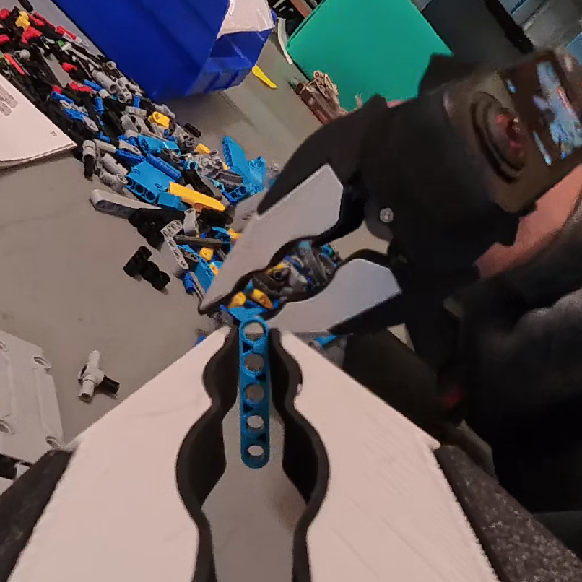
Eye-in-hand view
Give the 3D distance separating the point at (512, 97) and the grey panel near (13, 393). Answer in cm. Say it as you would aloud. Eighteen centimetres
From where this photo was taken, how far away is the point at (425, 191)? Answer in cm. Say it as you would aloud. Eighteen centimetres
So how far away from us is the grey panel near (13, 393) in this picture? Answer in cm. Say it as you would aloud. Eighteen centimetres
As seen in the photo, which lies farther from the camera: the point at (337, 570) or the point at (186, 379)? The point at (186, 379)
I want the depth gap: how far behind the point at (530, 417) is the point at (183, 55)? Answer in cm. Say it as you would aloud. Fifteen centimetres
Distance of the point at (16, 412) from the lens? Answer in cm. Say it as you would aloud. Seventeen centimetres
